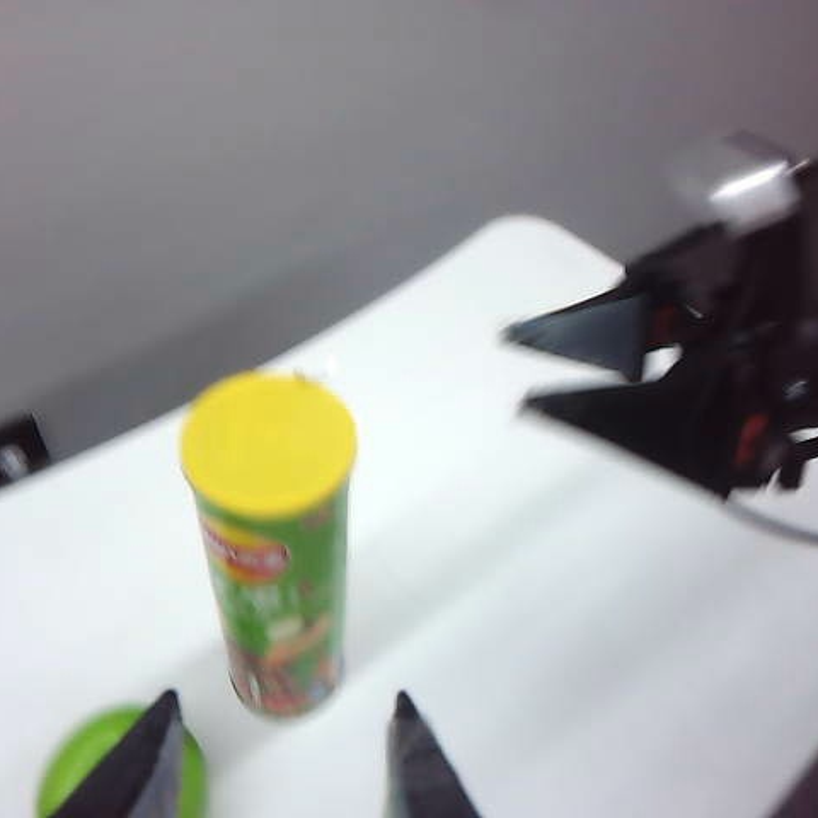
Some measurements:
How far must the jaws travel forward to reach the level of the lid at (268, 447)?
I'd say 201 millimetres.
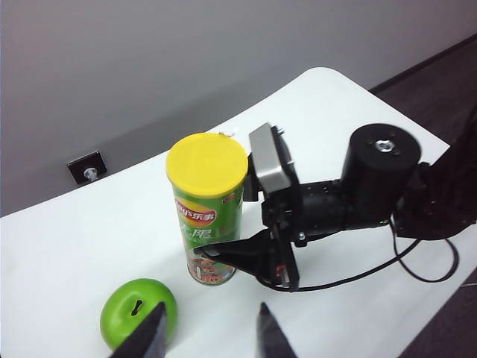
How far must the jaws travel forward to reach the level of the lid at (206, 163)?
I'd say 201 millimetres.
